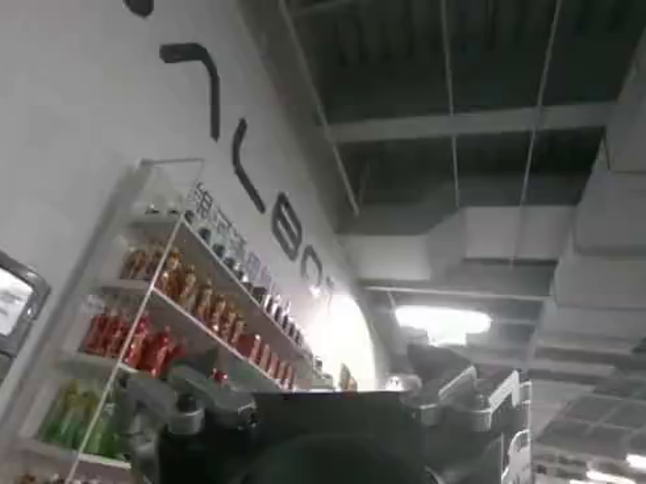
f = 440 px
point [412, 243] depth estimate: 464 centimeters.
extra depth of point [458, 33] over point [36, 345]: 192 centimeters.
proximity winner point [394, 296] vs point [303, 261]: Point [303, 261].
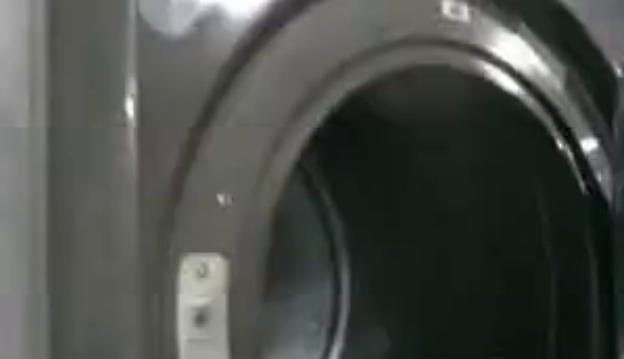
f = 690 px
point [449, 101] depth estimate: 63 centimeters.
extra depth of point [330, 49] over point [80, 316]: 11 centimeters.
proximity winner point [222, 176] vs point [437, 142]: Point [222, 176].
